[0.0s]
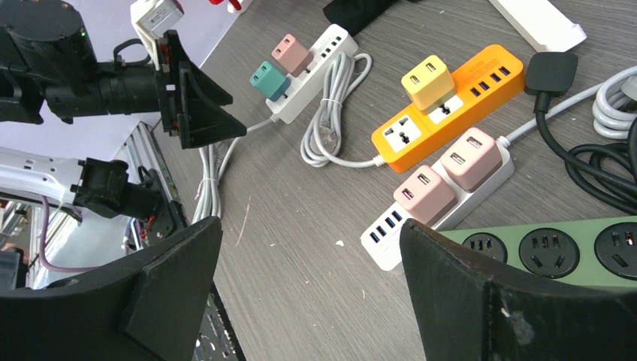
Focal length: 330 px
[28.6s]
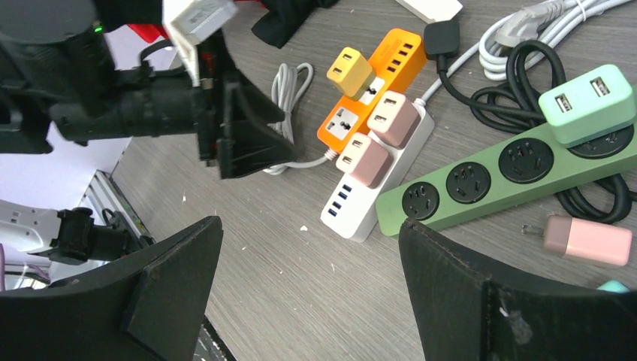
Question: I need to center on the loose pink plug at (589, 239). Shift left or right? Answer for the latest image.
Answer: Right

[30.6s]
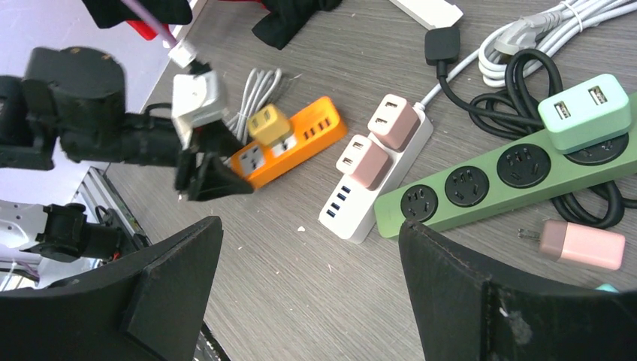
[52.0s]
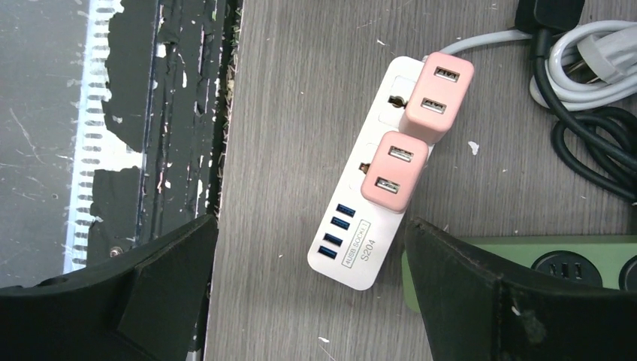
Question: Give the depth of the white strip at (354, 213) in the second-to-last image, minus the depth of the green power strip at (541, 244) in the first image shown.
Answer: 10.6cm

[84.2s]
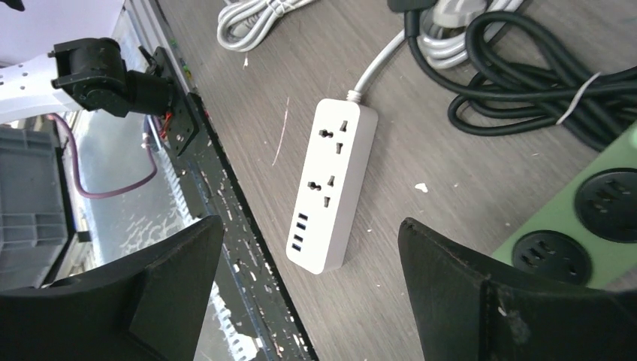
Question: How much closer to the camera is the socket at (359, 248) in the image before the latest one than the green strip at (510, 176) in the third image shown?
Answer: 3.5cm

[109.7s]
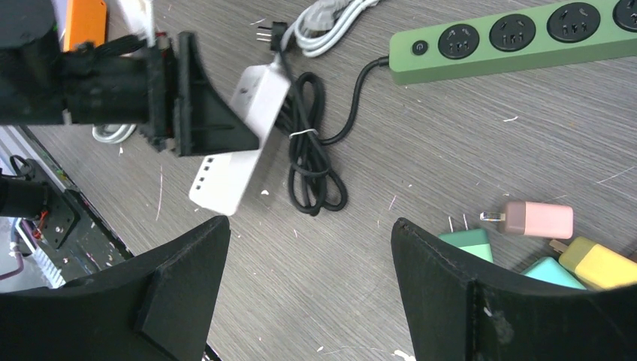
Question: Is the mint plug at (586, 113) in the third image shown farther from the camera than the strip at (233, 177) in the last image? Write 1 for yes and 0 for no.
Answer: 0

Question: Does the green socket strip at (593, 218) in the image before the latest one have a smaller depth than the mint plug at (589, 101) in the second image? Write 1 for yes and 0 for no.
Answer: 1

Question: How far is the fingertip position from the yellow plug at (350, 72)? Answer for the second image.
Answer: 24.3cm

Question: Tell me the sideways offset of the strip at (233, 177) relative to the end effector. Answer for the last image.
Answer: 7.8cm left

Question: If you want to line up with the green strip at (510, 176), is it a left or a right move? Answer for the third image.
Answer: Right

